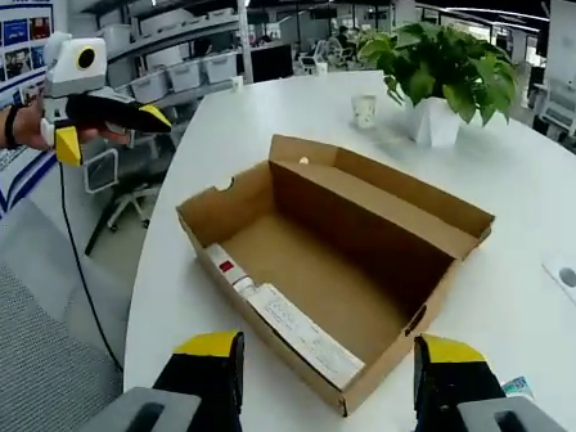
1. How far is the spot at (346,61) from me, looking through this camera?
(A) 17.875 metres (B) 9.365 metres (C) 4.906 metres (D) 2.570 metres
C
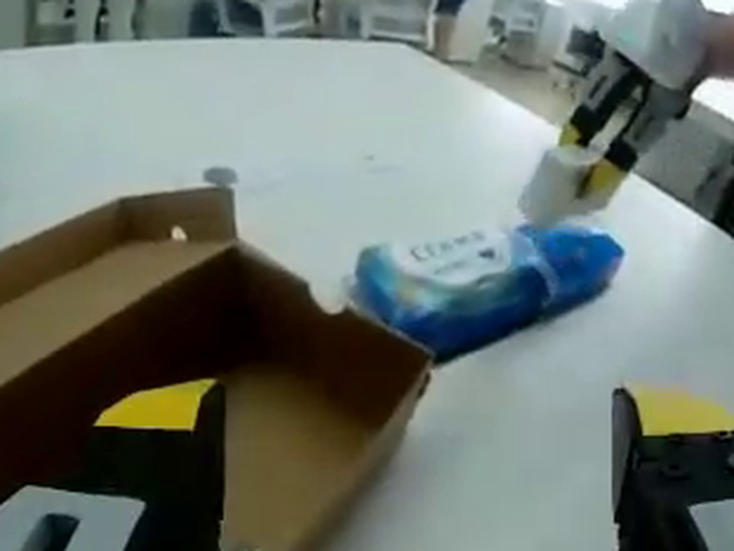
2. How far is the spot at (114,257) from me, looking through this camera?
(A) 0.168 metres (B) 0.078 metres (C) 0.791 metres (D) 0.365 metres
D
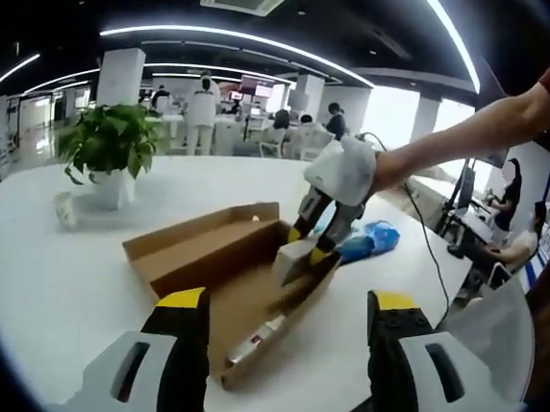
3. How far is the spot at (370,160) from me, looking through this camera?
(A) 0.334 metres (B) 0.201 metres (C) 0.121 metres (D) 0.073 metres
B
